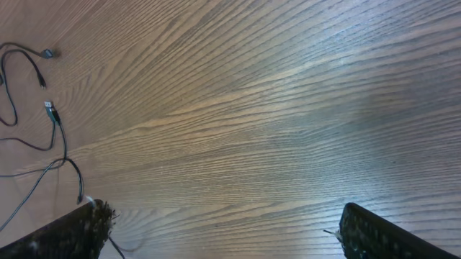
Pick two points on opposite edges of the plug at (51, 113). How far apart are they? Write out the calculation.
Physical size ≈ 5.1 cm
Endpoints: (46, 101), (56, 122)
Apparent size = √((56 − 46)² + (122 − 101)²) = 23 px
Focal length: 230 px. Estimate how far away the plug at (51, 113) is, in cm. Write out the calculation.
Depth = focal length × physical size ÷ apparent size = 230 × 5.1 ÷ 23 = 51.0 cm
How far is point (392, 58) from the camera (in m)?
0.22
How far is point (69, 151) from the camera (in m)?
0.55
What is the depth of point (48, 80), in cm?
51.6
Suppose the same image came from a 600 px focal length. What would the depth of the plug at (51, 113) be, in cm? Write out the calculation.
Depth = focal length × physical size ÷ apparent size = 600 × 5.1 ÷ 23 = 133.0 cm
